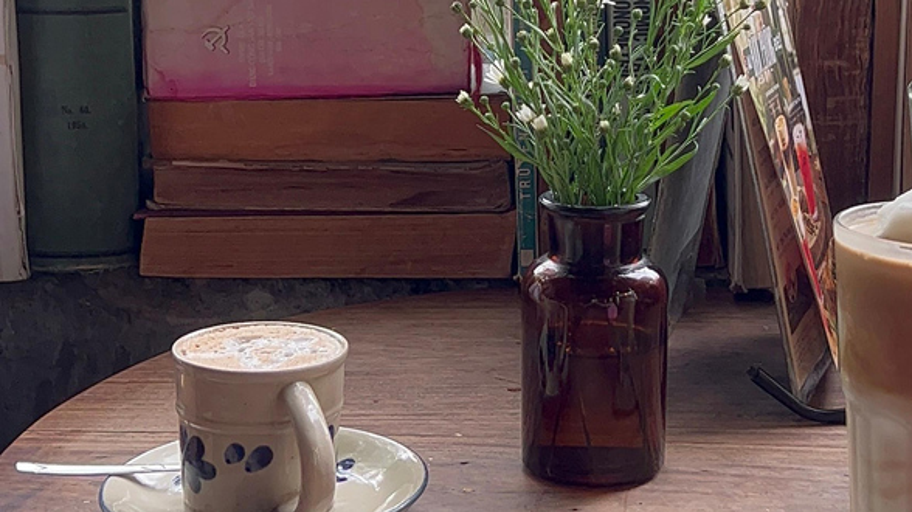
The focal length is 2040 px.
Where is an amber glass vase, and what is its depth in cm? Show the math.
Position in the image: (593, 351)
Edge pixels: (593, 208), (593, 484)
Apparent size = 484 − 208 = 276 px
True size ≈ 12.6 cm
Depth = focal length × true size ÷ apparent size = 2040 × 12.6 ÷ 276 = 93.1 cm
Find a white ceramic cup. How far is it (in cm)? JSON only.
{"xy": [258, 424], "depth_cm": 84.5}
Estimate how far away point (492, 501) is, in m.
0.920
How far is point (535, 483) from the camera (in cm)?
94.4
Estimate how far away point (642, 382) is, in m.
0.931
